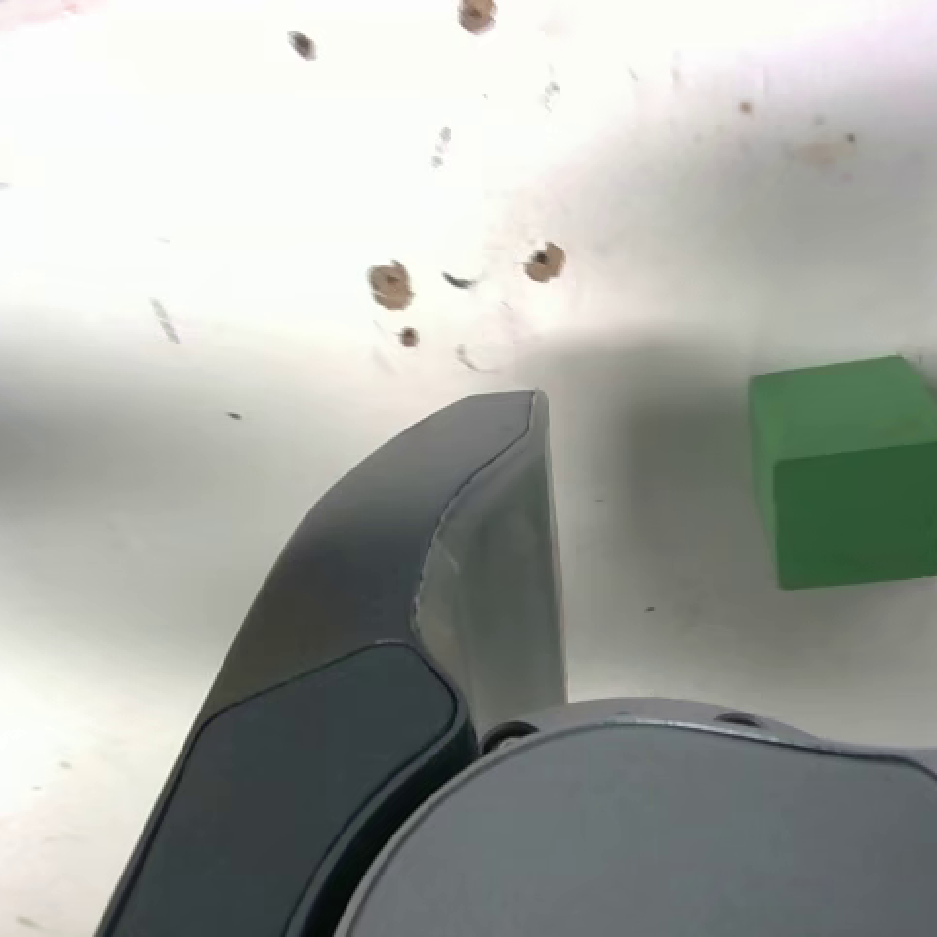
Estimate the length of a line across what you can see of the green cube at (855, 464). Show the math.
Real span ≈ 5.4 cm
Opposite edges: (845, 364), (868, 582)
Span in the image = √((868 - 845)² + (582 - 364)²) = 219 px
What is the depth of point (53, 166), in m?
0.182
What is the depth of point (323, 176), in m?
0.180
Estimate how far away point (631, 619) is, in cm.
25.5
